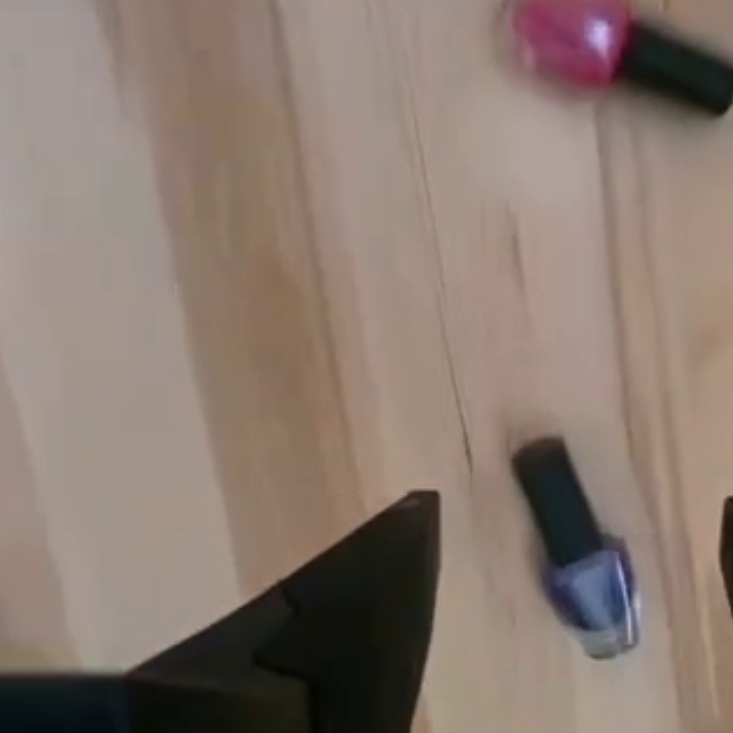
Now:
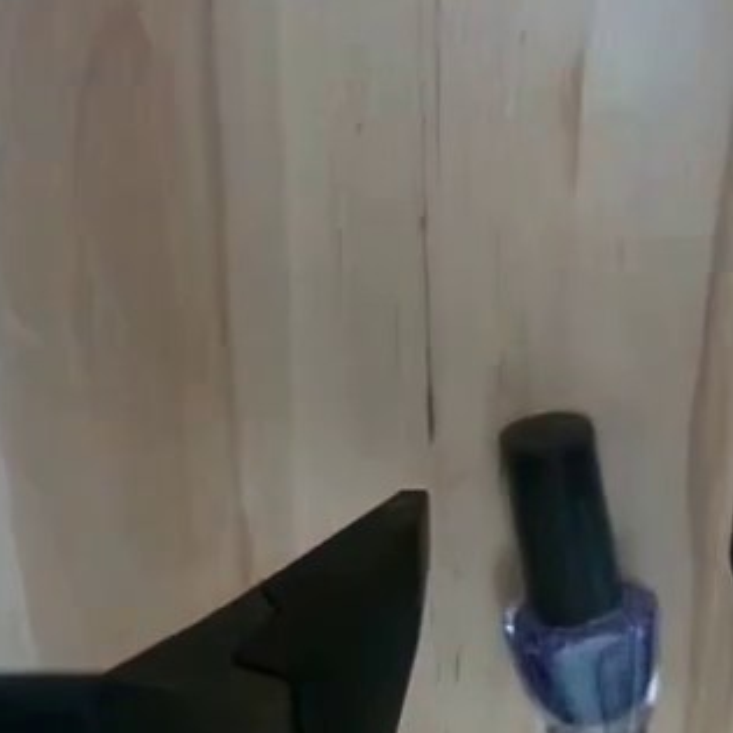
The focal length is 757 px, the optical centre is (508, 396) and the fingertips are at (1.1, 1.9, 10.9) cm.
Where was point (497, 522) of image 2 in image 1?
[519, 512]
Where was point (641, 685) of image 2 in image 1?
[628, 597]
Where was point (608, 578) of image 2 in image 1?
[592, 534]
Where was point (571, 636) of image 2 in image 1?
[577, 569]
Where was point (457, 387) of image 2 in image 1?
[480, 433]
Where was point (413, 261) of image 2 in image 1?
[443, 364]
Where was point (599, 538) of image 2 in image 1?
[580, 507]
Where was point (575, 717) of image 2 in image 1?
[591, 625]
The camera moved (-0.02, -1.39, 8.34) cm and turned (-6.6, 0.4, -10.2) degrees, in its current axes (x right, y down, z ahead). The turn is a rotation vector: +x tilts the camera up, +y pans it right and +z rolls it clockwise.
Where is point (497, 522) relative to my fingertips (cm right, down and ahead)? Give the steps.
Match in image 1: (519, 512)
Lens distortion: small
With the camera's turn undone = (519, 512) rotated by (6.6, -0.4, 10.2) degrees = (501, 424)
Disparity in y = 424 − 522 = -98 px
Pixels from centre = 424 − 396 = 28 px
Depth = (focal length × move down − pixels from centre × move ahead) ÷ disparity = (757 × (-1.39) − 28 × 8.34) ÷ (-98) = (-1052.23 − 233.52) ÷ (-98) = -1285.75 ÷ (-98) = 13.1 cm
Right of the camera = (x − centre x) × depth ÷ focal length = (497 − 508) × 13.1 ÷ 757 = -0.2 cm
Down from the camera = (y − centre y) × depth ÷ focal length = (522 − 396) × 13.1 ÷ 757 = 2.2 cm
From the fingertips = (right, down, depth) − fingertips = (-0.2, 2.2, 13.1) − (1.1, 1.9, 10.9) = (-1.3, 0.3, 2.2) cm
Would the fingertips close on that exact spot? no
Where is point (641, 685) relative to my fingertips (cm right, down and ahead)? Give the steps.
Match in image 1: (628, 597)
Lens distortion: small
With the camera's turn undone = (628, 597) rotated by (6.6, -0.4, 10.2) degrees = (591, 523)
Disparity in y = 523 − 685 = -162 px
Pixels from centre = 523 − 396 = 127 px
Depth = (focal length × move down − pixels from centre × move ahead) ÷ disparity = (757 × (-1.39) − 127 × 8.34) ÷ (-162) = (-1052.23 − 1059.18) ÷ (-162) = -2111.41 ÷ (-162) = 13.0 cm
Right of the camera = (x − centre x) × depth ÷ focal length = (641 − 508) × 13.0 ÷ 757 = 2.3 cm
Down from the camera = (y − centre y) × depth ÷ focal length = (685 − 396) × 13.0 ÷ 757 = 5.0 cm
From the fingertips = (right, down, depth) − fingertips = (2.3, 5.0, 13.0) − (1.1, 1.9, 10.9) = (1.2, 3.1, 2.1) cm
Would the fingertips close on that exact spot? no
